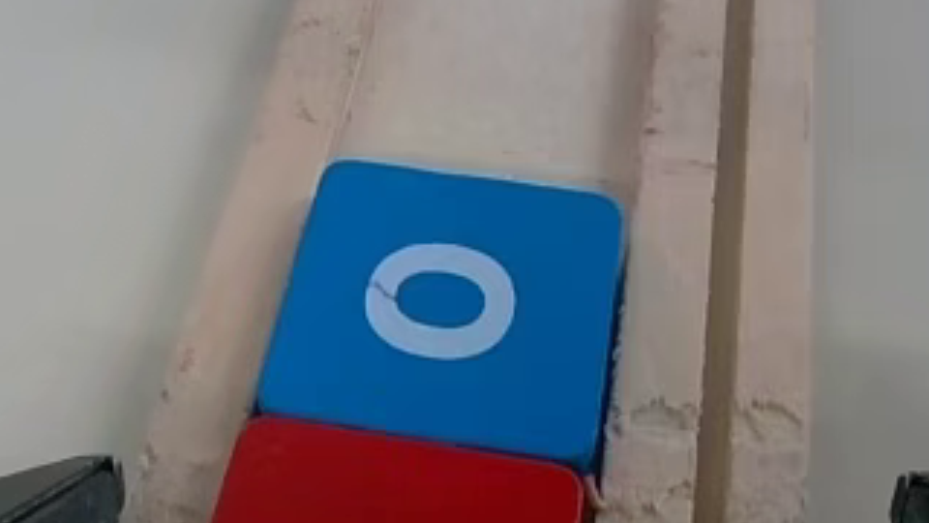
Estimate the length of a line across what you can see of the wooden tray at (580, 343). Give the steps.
True span ≈ 6.1 cm
Opposite edges: (185, 335), (809, 348)
Span in the image = sqrt((809 - 185)^2 + (348 - 335)^2) = 624 px
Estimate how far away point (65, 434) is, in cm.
12.6
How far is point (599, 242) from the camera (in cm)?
11.0
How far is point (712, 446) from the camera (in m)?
0.106
